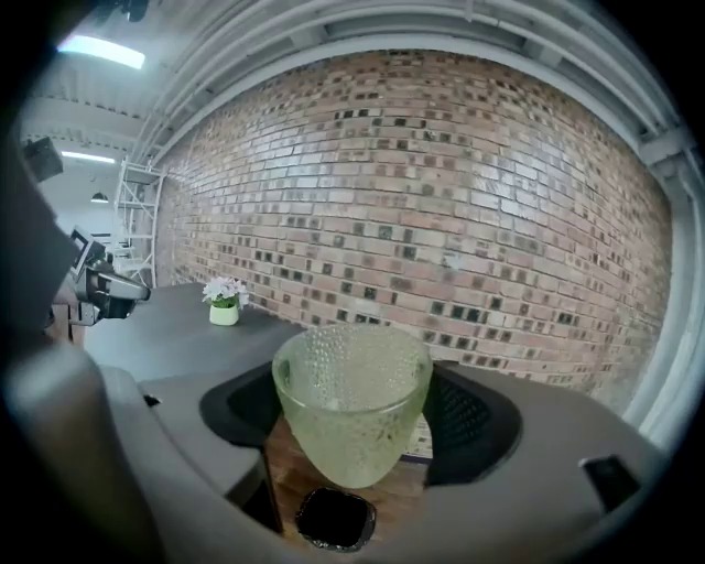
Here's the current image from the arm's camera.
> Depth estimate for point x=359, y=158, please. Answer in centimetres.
Roughly 59.6 centimetres.
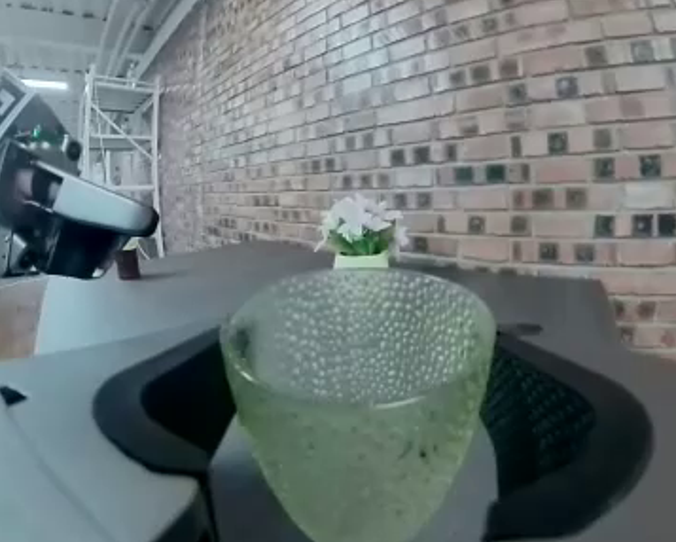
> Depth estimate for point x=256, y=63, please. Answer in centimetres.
Roughly 103.2 centimetres.
